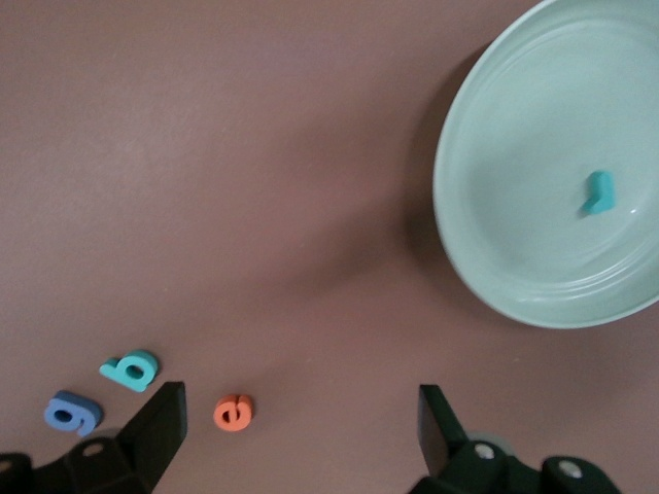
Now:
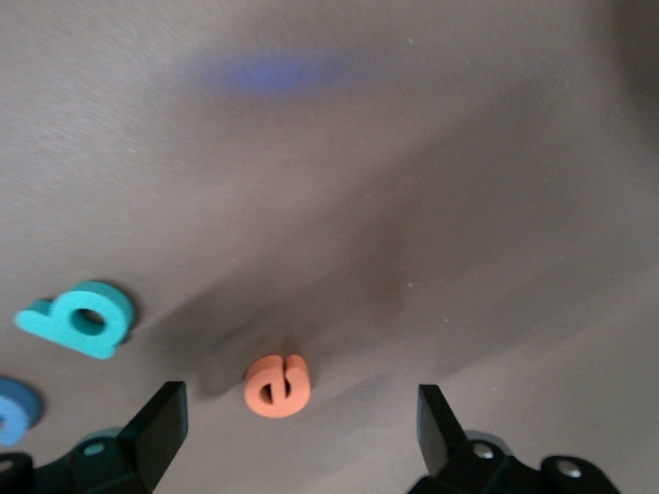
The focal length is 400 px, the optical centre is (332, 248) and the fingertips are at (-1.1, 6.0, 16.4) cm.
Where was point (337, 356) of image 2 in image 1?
[268, 397]
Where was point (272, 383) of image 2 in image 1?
[229, 410]
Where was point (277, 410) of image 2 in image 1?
[231, 426]
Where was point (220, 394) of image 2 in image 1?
[200, 416]
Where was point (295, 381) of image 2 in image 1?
[242, 410]
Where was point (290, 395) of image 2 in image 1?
[239, 418]
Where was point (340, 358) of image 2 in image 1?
[269, 399]
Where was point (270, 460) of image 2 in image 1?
[227, 457]
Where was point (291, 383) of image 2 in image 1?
[240, 411]
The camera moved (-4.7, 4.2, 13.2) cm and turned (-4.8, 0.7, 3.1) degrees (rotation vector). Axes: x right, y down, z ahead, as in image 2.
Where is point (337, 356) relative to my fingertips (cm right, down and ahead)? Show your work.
Match in image 1: (268, 397)
Lens distortion: small
With the camera's turn undone = (268, 397) rotated by (4.8, -0.7, -3.1) degrees = (272, 363)
Shift in x = 272 - 337 = -65 px
Pixels from centre = 272 - 332 = -60 px
Depth = (focal length · move right - pixels from centre · move ahead) / shift = (400 · (-4.7) - (-60) · 13.2) / (-65) = (-1880 - (-792)) / (-65) = -1088 / (-65) = 16.7 cm
Right of the camera = (x - centre x) · depth / focal length = (337 - 332) · 16.7 / 400 = 0.2 cm
Down from the camera = (y - centre y) · depth / focal length = (356 - 248) · 16.7 / 400 = 4.5 cm
Offset = (right, down, depth) - fingertips = (0.2, 4.5, 16.7) - (-1.1, 6.0, 16.4) = (1.3, -1.5, 0.3) cm
Between the fingers? maybe
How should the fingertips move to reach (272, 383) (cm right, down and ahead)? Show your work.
Match in image 1: (229, 410)
Lens distortion: small
With the camera's turn undone = (229, 410) rotated by (4.8, -0.7, -3.1) degrees = (235, 378)
Shift in x = 235 - 272 = -37 px
Pixels from centre = 235 - 332 = -97 px
Depth = (focal length · move right - pixels from centre · move ahead) / shift = (400 · (-4.7) - (-97) · 13.2) / (-37) = (-1880 - (-1280.4)) / (-37) = -599.6 / (-37) = 16.2 cm
Right of the camera = (x - centre x) · depth / focal length = (272 - 332) · 16.2 / 400 = -2.4 cm
Down from the camera = (y - centre y) · depth / focal length = (383 - 248) · 16.2 / 400 = 5.5 cm
Offset = (right, down, depth) - fingertips = (-2.4, 5.5, 16.2) - (-1.1, 6.0, 16.4) = (-1.3, -0.5, -0.2) cm
Between the fingers? yes
